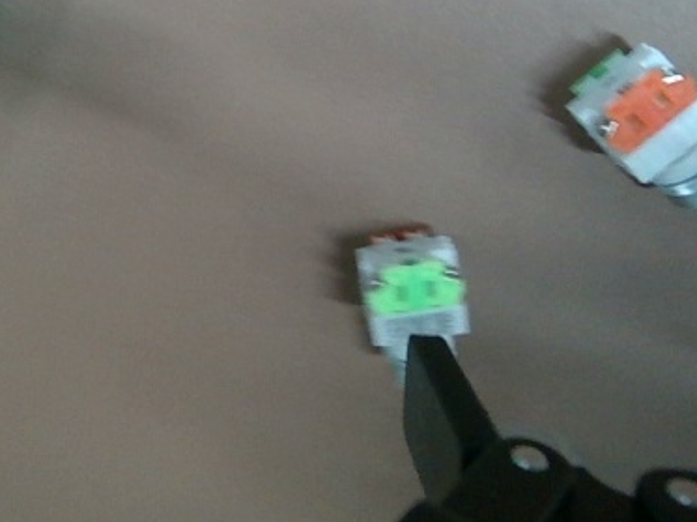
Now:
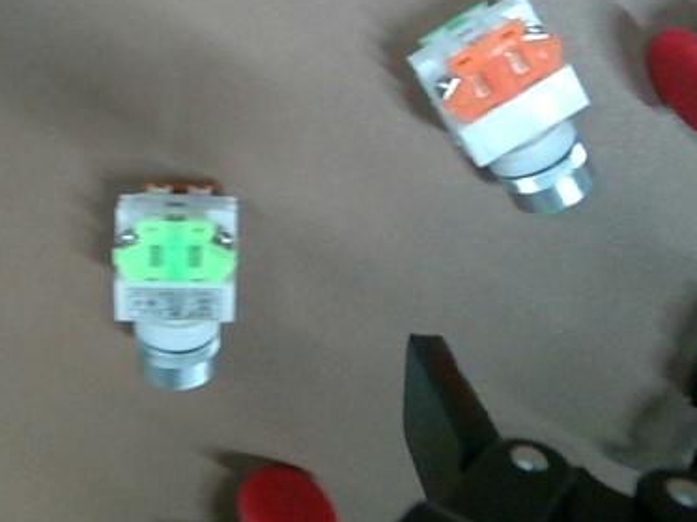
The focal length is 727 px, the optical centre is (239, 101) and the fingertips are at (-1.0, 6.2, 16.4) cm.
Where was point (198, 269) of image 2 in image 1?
[434, 297]
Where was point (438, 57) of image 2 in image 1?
[593, 105]
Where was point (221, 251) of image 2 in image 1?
[450, 281]
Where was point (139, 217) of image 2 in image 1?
[380, 266]
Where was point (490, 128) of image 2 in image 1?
[647, 153]
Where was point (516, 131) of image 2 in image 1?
[669, 152]
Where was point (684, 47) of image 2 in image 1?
out of view
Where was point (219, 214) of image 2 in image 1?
[441, 252]
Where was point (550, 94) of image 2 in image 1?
[691, 119]
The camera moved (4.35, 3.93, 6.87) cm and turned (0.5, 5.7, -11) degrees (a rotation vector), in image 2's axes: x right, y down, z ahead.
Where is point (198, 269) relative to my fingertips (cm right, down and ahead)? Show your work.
In image 1: (434, 297)
Lens distortion: small
Without the rotation = (434, 297) rotated by (-0.5, -5.7, 11) degrees = (319, 326)
Shift in x = 319 − 198 = 121 px
Pixels from centre = 319 − 239 = 80 px
Depth = (focal length × move right − pixels from centre × move ahead) / shift = (727 × 4.35 − 80 × 6.87) / 121 = (3162.45 − 549.6) / 121 = 2612.85 / 121 = 21.6 cm
Right of the camera = (x − centre x) × depth / focal length = (198 − 239) × 21.6 / 727 = -1.2 cm
Down from the camera = (y − centre y) × depth / focal length = (269 − 101) × 21.6 / 727 = 5.0 cm
Offset = (right, down, depth) − fingertips = (-1.2, 5.0, 21.6) − (-1.0, 6.2, 16.4) = (-0.2, -1.2, 5.2) cm
Would closing now pinch that exact spot? no
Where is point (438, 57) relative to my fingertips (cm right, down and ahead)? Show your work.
In image 1: (593, 105)
Lens distortion: small
Without the rotation = (593, 105) rotated by (-0.5, -5.7, 11) degrees = (500, 169)
Shift in y = 169 − 57 = 112 px
Pixels from centre = 169 − 101 = 68 px
Depth = (focal length × move down − pixels from centre × move ahead) / shift = (727 × 3.93 − 68 × 6.87) / 112 = (2857.11 − 467.16) / 112 = 2389.95 / 112 = 21.3 cm
Right of the camera = (x − centre x) × depth / focal length = (438 − 239) × 21.3 / 727 = 5.8 cm
Down from the camera = (y − centre y) × depth / focal length = (57 − 101) × 21.3 / 727 = -1.3 cm
Offset = (right, down, depth) − fingertips = (5.8, -1.3, 21.3) − (-1.0, 6.2, 16.4) = (6.8, -7.5, 4.9) cm
Would closing now pinch that exact spot? no
